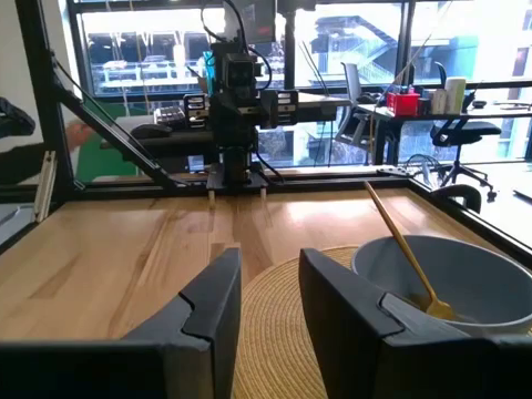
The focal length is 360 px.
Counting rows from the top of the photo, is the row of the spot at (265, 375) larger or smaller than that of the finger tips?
Larger.

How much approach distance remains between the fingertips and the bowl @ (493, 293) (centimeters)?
19.1 centimeters.

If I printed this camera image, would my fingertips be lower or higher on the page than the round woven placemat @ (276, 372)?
Higher.

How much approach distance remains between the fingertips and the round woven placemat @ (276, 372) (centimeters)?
14.0 centimeters.

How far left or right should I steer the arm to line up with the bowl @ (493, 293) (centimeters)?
Right by 22.9 centimeters.

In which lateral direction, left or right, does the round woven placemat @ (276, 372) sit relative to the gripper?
Right.

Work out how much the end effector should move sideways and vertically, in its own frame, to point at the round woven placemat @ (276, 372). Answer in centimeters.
Right by 2.0 centimeters, down by 19.0 centimeters.

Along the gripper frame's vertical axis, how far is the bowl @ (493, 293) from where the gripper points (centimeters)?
Down by 14.5 centimeters.

